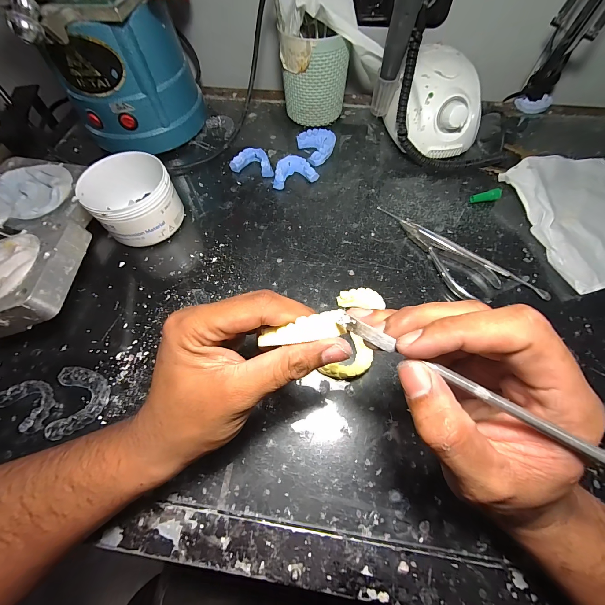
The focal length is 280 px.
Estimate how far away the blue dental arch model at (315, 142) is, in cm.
40.4
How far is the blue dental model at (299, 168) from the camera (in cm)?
38.1
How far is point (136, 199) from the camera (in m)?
0.290
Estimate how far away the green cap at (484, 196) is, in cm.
35.0
